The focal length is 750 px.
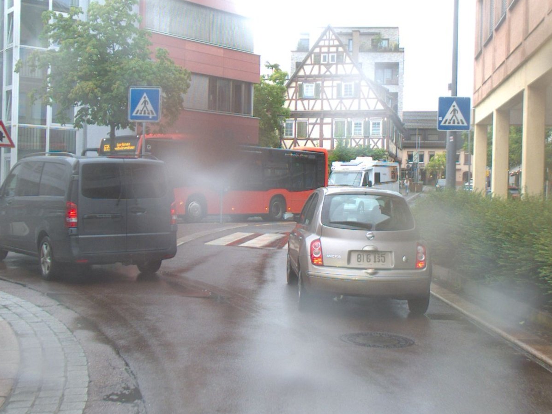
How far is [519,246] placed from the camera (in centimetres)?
850

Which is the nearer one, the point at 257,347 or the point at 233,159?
the point at 257,347

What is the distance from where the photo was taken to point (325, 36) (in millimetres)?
59684

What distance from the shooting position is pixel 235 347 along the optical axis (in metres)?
7.08

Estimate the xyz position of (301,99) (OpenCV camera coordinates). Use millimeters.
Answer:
(2097, -8306, 60533)

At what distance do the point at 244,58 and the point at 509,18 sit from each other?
21945mm

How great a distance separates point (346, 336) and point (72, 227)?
15.9ft

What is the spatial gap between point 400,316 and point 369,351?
21.4 inches

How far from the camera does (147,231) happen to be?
1135cm

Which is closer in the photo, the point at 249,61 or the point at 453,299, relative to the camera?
the point at 453,299

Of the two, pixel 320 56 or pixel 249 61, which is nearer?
pixel 249 61

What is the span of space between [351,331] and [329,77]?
172 ft

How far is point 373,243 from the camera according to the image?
8.76 metres

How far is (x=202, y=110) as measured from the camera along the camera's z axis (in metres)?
34.5

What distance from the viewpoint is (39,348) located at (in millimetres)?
6361

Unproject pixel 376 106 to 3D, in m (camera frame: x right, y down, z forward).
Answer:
(7.91, -7.53, 58.32)

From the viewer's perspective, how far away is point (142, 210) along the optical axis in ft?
37.2

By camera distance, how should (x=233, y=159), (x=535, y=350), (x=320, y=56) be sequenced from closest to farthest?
1. (x=535, y=350)
2. (x=233, y=159)
3. (x=320, y=56)

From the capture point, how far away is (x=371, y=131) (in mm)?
58729

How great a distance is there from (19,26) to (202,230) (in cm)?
1321

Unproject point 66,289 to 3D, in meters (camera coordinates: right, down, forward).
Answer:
(-3.00, 1.12, 10.79)

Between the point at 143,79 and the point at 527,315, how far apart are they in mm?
13824

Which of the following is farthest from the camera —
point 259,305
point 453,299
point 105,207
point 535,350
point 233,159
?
point 233,159
